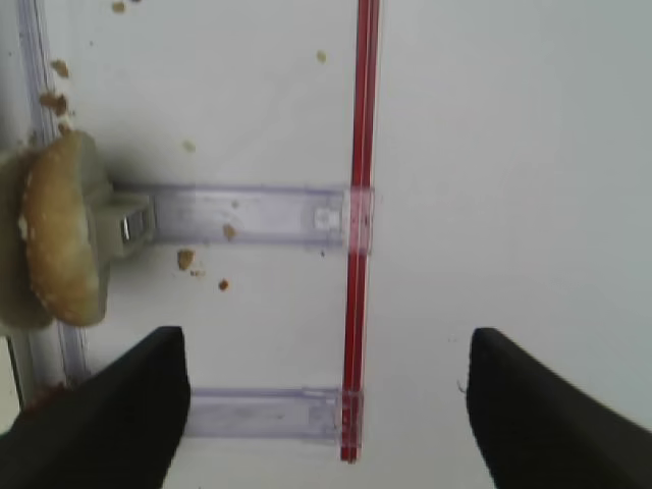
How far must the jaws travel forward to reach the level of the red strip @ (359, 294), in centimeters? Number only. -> 15.2
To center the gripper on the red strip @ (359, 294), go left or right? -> right
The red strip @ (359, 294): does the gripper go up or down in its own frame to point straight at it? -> down
